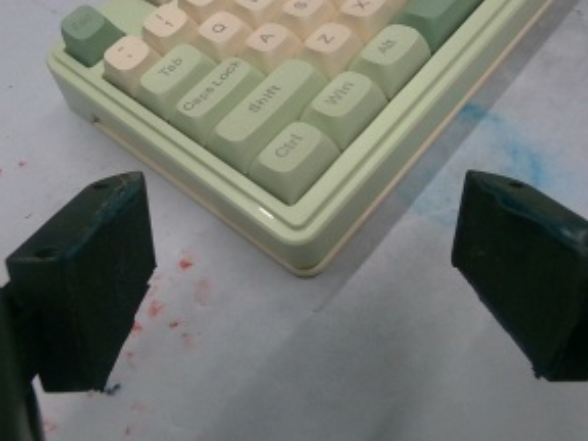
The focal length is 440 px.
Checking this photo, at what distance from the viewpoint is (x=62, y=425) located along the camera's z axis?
12.9 cm

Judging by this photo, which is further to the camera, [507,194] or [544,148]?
[544,148]

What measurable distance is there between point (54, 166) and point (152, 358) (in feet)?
0.335

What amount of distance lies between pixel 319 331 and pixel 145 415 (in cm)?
5.6

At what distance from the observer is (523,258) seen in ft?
0.279

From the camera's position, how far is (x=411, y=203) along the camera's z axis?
143 millimetres

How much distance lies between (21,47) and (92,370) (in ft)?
0.759

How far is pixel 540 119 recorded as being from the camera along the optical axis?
0.489ft

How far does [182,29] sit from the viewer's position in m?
0.160

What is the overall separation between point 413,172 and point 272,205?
5.2 centimetres

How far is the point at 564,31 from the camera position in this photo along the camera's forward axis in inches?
6.50

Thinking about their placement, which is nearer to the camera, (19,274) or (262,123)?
(19,274)

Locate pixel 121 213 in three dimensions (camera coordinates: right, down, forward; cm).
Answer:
(-3.6, -0.1, 9.0)

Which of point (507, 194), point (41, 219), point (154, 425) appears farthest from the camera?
point (41, 219)

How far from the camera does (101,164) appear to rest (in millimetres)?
181

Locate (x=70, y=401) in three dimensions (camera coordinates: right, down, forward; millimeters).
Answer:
(-69, 55, 132)

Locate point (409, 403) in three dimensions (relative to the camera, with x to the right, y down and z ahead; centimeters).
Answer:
(3.0, 4.7, 11.4)

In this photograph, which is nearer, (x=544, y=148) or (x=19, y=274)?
(x=19, y=274)

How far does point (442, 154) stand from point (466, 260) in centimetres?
5.7

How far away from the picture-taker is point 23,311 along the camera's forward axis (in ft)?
0.235

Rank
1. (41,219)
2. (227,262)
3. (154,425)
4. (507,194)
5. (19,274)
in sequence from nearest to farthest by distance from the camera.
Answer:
(19,274) < (507,194) < (154,425) < (227,262) < (41,219)

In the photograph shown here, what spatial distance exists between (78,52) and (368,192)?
0.122m

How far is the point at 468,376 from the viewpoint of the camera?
4.52 inches
